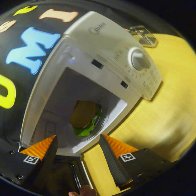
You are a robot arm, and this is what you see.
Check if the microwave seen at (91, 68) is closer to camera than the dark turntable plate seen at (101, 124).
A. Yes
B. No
A
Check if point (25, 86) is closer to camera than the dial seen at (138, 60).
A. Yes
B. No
B
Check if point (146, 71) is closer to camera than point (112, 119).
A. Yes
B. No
A
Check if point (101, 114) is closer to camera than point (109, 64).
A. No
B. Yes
A
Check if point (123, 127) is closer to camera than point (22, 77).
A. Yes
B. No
A
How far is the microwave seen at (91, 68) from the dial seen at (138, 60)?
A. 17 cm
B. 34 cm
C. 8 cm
C
